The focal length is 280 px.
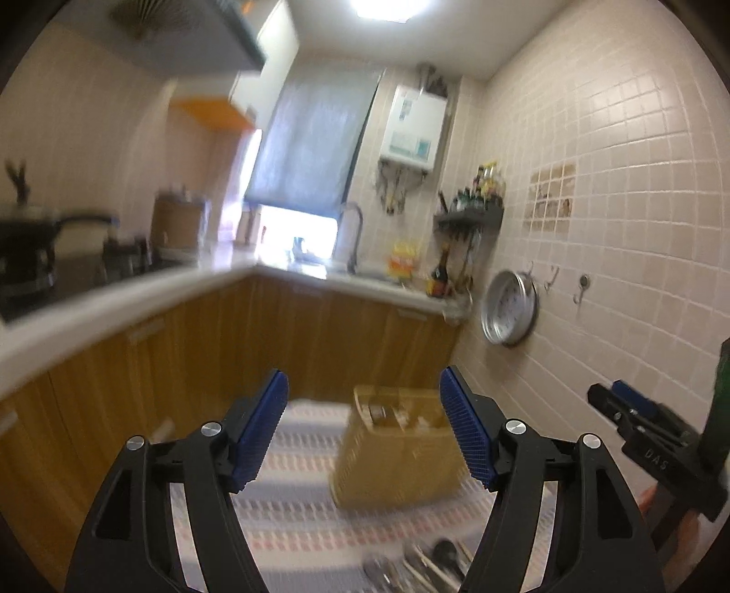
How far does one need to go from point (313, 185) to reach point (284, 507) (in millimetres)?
1737

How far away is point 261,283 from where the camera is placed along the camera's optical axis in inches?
48.35

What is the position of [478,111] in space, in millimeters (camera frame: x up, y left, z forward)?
(1248, -746, 1414)

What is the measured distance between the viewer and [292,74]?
57.02 inches

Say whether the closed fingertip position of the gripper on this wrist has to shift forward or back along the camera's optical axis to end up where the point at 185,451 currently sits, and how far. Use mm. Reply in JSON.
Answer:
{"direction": "back", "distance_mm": 69}

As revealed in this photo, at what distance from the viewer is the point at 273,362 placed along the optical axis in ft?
4.38

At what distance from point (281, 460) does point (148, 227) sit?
4.298 feet

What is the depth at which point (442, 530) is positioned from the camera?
0.859 feet

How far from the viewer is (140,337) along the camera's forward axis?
485 mm

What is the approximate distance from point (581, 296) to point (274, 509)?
31.54 inches

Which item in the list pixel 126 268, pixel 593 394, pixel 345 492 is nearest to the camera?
pixel 593 394

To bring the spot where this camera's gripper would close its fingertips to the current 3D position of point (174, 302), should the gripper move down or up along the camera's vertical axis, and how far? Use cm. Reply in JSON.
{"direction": "up", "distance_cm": 3.5}

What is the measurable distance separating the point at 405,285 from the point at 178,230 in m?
1.13

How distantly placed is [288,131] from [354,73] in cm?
64.2

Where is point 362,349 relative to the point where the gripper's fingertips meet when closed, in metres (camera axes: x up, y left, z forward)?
(-0.186, 0.013, 1.196)

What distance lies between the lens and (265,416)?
88 mm

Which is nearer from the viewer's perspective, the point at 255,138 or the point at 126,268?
the point at 126,268

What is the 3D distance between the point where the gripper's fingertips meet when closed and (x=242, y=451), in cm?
7.3

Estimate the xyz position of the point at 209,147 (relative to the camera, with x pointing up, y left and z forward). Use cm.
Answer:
(93.2, 93.1, 130.9)

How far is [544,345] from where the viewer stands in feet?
2.31

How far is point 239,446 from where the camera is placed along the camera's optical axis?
68 millimetres

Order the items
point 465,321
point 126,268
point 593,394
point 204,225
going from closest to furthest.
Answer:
point 593,394
point 126,268
point 204,225
point 465,321

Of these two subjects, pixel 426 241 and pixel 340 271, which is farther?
pixel 426 241

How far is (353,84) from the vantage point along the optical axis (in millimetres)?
1491

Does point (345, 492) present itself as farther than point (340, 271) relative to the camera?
No

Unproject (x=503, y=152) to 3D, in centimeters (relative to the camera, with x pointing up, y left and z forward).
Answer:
(74.4, -68.7, 112.3)

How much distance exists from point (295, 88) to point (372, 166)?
0.83 m
